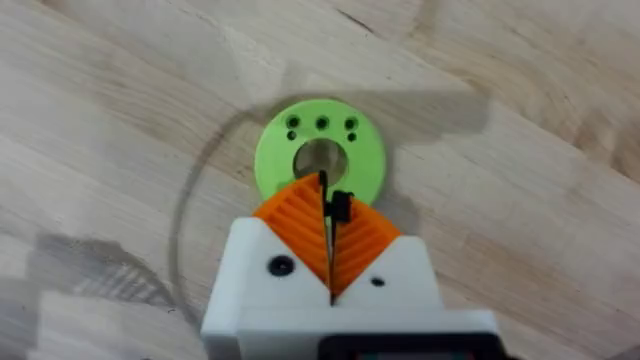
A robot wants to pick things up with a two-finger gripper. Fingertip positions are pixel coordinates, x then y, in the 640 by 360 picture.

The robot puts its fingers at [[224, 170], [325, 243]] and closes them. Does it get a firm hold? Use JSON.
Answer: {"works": false, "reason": "slips"}

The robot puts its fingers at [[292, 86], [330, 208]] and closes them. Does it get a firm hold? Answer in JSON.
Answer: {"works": true}

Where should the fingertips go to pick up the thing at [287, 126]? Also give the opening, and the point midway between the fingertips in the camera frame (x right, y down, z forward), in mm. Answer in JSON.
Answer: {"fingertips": [[318, 157], [321, 84]], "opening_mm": 50, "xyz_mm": [-3, -37, 253]}

